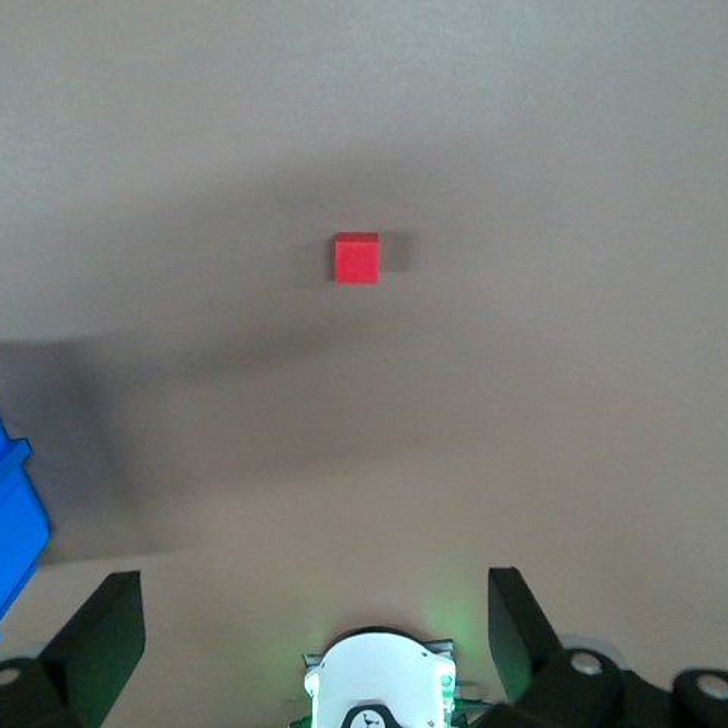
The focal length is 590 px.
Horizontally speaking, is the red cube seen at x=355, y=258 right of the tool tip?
Yep

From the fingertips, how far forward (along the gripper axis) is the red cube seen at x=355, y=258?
Looks like 33.0 cm.

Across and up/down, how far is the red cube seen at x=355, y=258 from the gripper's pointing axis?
Move the gripper 1.4 cm to the right and 11.0 cm up.

